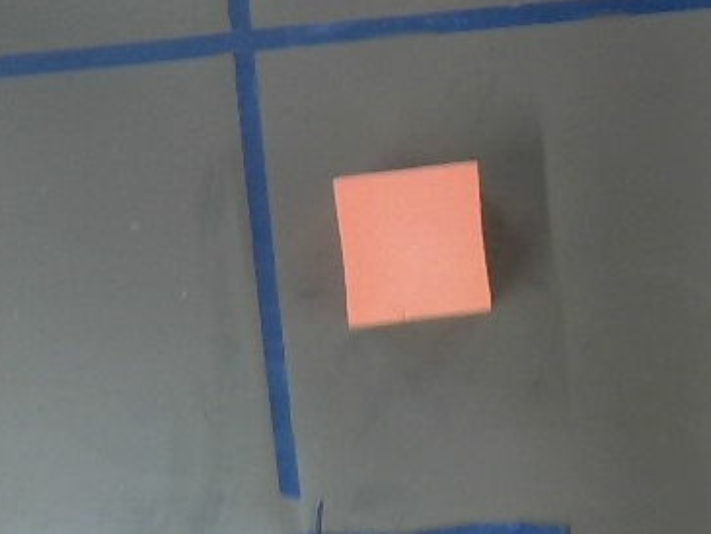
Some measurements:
Question: Along the viewing direction, how far away is the orange block? In mm, please. Roughly is fine. Tell me briefly.
Answer: The orange block has a depth from the camera of 375 mm.

Question: Please check if the orange block's width goes beyond 100 mm.
Answer: no

